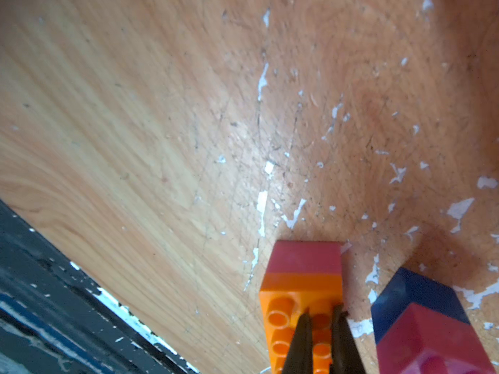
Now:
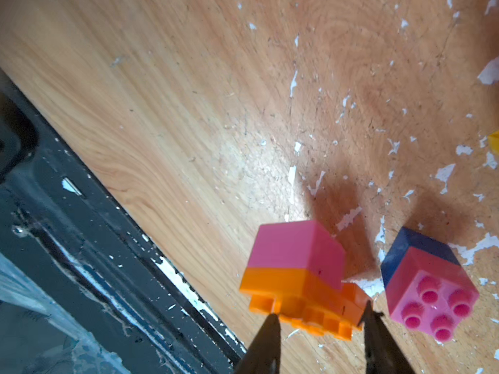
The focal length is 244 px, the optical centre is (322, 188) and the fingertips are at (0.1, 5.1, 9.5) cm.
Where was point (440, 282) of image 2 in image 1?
[449, 363]
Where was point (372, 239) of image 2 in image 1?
[362, 279]
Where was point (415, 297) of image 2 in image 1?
out of view
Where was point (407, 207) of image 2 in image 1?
[408, 246]
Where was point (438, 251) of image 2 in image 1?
[444, 306]
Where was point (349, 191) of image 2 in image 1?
[336, 224]
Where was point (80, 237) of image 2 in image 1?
out of view
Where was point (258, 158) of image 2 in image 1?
[216, 179]
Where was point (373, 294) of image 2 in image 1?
[359, 335]
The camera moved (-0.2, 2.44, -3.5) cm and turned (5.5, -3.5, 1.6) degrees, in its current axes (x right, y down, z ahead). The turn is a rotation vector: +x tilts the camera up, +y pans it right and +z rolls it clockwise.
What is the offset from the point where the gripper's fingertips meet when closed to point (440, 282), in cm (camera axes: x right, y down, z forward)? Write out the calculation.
Match in image 1: (449, 363)
Lens distortion: small
Corrected for the turn = (449, 363) rotated by (-5.5, 3.5, -1.6) degrees = (486, 404)
Parallax in y = 404 - 282 = 122 px
Pixels from centre = 404 - 188 = 216 px
Depth = (focal length × move down - pixels from centre × move ahead) / parallax = (244 × 2.44 - 216 × (-3.5)) / 122 = (595.36 - (-756)) / 122 = 1351.36 / 122 = 11.1 cm
Right of the camera ≈ 5.4 cm
Down from the camera ≈ 4.0 cm
Offset = (right, down, depth) - fingertips = (5.4, 4.0, 11.1) - (0.1, 5.1, 9.5) = (5.3, -1.1, 1.6) cm
Between the fingers? no
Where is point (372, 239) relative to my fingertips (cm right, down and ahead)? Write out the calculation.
Match in image 1: (362, 279)
Lens distortion: small
Corrected for the turn = (362, 279) rotated by (-5.5, 3.5, -1.6) degrees = (383, 307)
Parallax in y = 307 - 239 = 68 px
Pixels from centre = 307 - 188 = 119 px
Depth = (focal length × move down - pixels from centre × move ahead) / parallax = (244 × 2.44 - 119 × (-3.5)) / 68 = (595.36 - (-416.5)) / 68 = 1011.86 / 68 = 14.9 cm
Right of the camera ≈ 3.1 cm
Down from the camera ≈ 2.9 cm
Offset = (right, down, depth) - fingertips = (3.1, 2.9, 14.9) - (0.1, 5.1, 9.5) = (3.0, -2.2, 5.4) cm
Between the fingers? no
